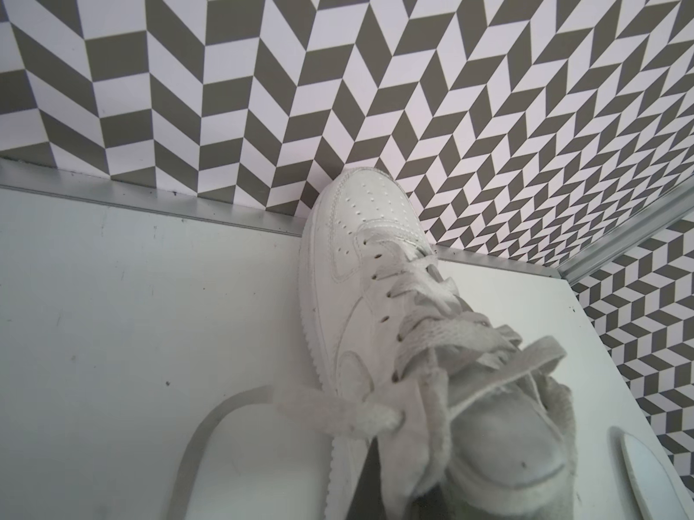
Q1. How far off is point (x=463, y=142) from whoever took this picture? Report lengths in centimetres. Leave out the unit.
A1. 25.3

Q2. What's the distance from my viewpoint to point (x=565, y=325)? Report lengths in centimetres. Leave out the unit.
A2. 38.4

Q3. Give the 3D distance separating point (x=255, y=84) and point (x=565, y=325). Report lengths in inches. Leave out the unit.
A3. 17.9

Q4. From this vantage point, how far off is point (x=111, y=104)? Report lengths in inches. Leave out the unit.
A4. 7.4

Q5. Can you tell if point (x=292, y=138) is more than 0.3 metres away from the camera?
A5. No

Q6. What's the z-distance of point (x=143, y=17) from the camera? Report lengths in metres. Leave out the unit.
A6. 0.160

